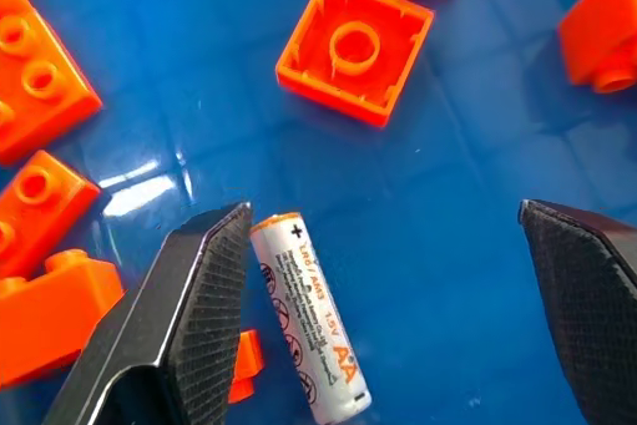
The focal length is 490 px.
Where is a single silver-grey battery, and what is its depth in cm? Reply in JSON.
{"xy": [308, 320], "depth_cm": 11.4}
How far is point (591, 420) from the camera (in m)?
0.077
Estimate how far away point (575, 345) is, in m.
0.081
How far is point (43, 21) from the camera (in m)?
0.139
